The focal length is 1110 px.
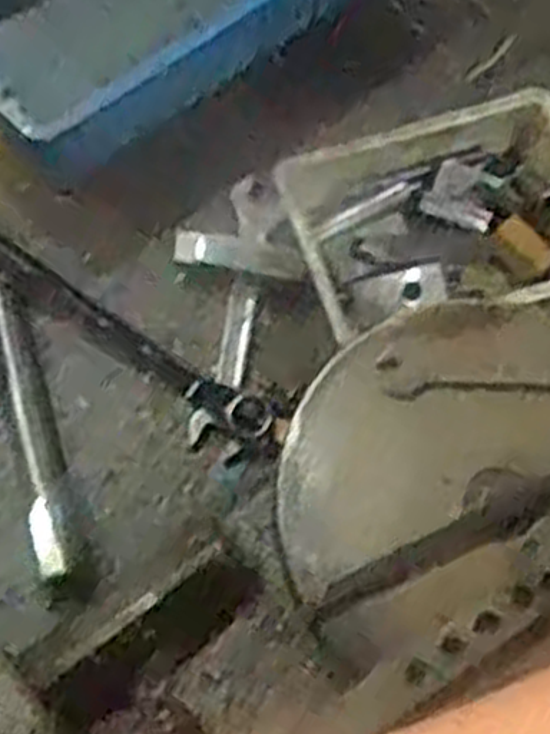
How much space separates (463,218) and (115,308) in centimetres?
21.1

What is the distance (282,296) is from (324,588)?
0.771 ft

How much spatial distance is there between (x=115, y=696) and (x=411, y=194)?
1.118ft

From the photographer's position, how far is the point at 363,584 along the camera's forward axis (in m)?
0.460

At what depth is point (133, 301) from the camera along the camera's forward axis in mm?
651

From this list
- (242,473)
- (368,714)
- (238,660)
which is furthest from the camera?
(242,473)

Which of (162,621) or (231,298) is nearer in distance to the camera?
(162,621)

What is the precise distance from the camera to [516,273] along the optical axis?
66.6 cm

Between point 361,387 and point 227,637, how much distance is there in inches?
4.97

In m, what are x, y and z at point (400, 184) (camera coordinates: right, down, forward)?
(0.073, -0.107, 0.662)

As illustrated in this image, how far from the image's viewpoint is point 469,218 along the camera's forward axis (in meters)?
0.666

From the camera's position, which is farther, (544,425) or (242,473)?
(242,473)

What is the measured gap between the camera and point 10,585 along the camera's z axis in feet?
1.938

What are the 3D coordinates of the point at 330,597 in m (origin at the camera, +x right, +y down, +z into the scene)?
(0.023, 0.096, 0.459)

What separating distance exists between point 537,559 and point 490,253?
24.7 centimetres

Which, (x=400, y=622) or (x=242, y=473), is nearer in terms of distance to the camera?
(x=400, y=622)

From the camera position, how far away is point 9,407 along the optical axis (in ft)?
2.027

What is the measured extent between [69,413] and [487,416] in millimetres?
253

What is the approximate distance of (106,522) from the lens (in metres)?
0.617

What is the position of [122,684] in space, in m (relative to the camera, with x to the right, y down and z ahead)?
(-0.068, 0.141, 0.484)

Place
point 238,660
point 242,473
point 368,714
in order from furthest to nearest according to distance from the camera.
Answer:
1. point 242,473
2. point 238,660
3. point 368,714

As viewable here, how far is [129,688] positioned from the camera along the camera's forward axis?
48.4 centimetres

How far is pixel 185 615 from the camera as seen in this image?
493mm
